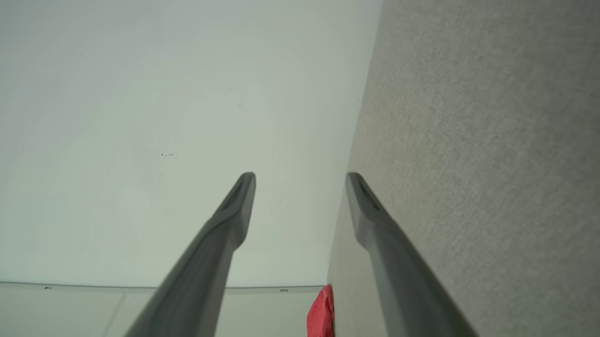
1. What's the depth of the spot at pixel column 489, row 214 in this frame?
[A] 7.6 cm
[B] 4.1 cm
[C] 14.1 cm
[C]
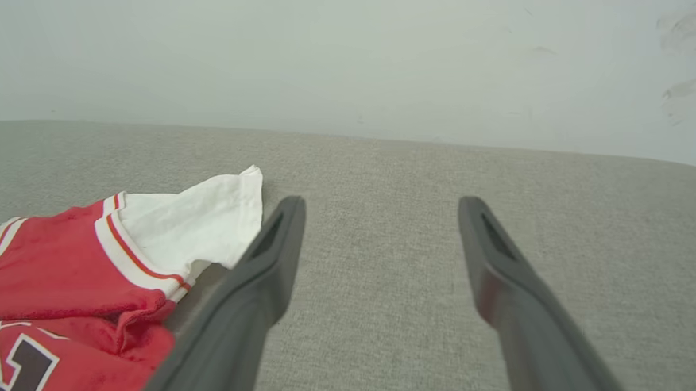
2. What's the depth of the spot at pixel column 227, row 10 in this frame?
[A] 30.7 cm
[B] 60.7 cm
[B]
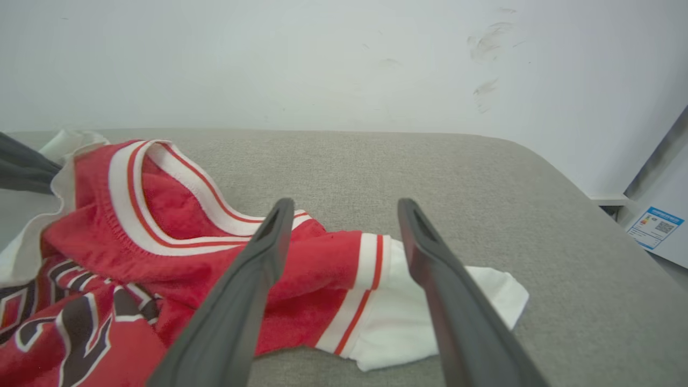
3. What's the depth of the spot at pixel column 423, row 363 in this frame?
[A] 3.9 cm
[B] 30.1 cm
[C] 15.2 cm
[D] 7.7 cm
[C]
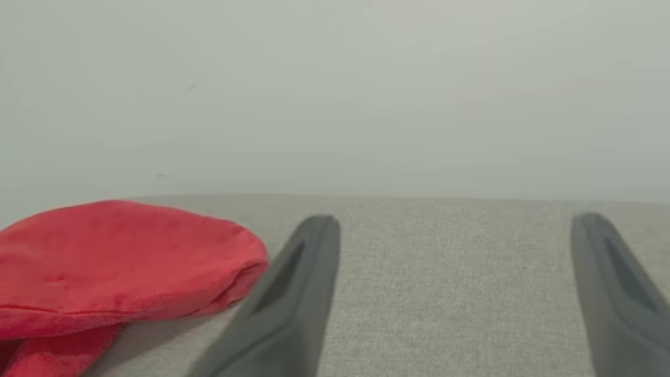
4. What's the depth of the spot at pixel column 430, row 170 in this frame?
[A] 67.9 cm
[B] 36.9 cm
[A]
